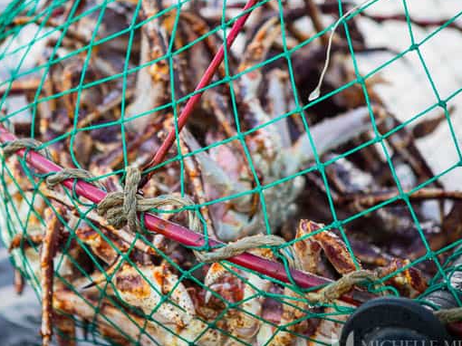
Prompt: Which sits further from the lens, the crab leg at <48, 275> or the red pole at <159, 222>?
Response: the crab leg

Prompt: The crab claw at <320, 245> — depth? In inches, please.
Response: 47.2 inches

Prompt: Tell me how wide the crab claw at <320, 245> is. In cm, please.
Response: 5.3 centimetres

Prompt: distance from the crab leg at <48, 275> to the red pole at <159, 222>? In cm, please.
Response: 25.0 centimetres

